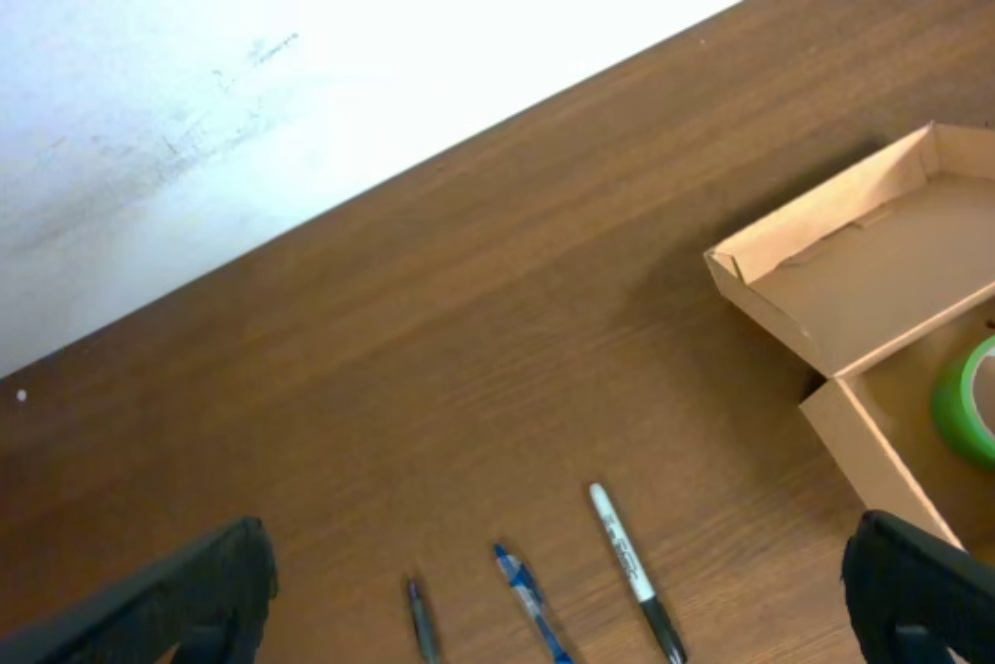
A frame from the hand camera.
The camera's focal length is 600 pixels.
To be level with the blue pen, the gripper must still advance 240 millimeters.
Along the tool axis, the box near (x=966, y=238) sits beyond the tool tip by 294 millimeters.
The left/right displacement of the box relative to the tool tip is 254 millimeters to the right.
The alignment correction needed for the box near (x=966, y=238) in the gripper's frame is 254 millimeters to the right and 40 millimeters down.
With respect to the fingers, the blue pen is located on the left.
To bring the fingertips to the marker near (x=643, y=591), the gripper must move 55 millimeters to the right, 274 millimeters down and 225 millimeters forward.
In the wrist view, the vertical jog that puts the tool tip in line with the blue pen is 282 millimeters down.
